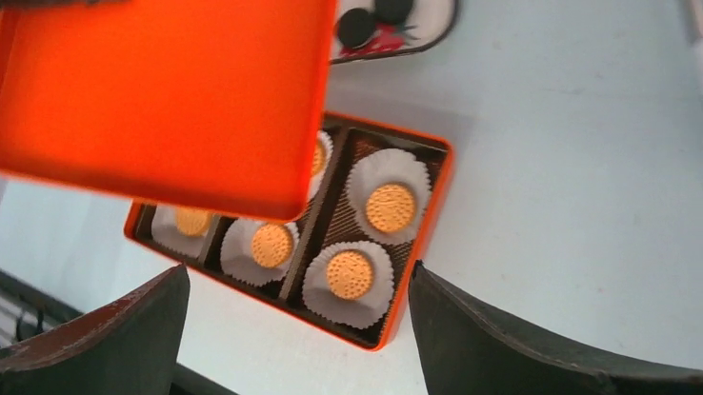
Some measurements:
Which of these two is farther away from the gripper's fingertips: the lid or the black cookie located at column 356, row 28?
the black cookie
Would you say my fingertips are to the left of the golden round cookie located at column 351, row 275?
yes
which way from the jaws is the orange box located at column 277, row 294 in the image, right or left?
left
